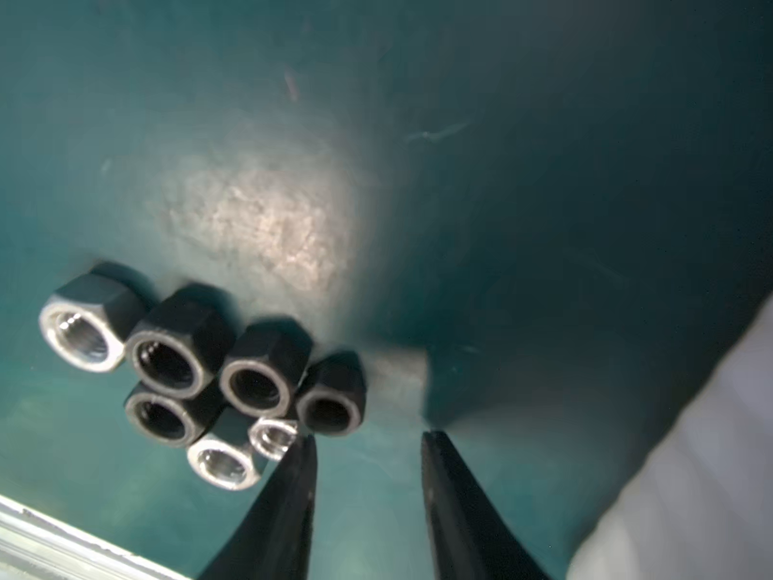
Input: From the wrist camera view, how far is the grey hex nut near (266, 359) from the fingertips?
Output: approx. 4 cm
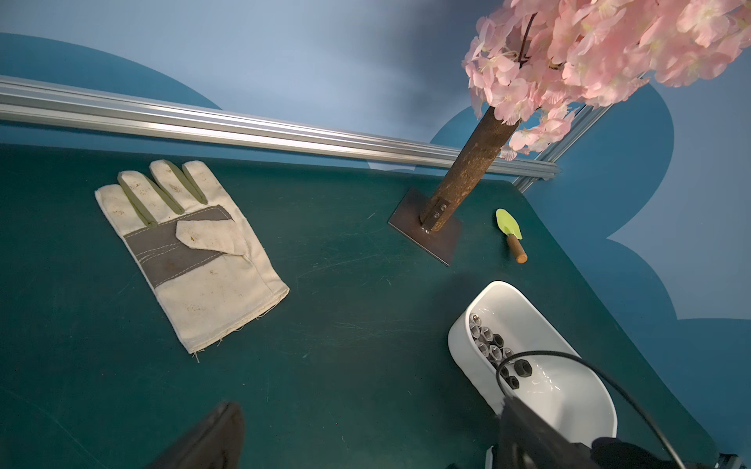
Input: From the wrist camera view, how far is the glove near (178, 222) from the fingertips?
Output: approx. 35 cm
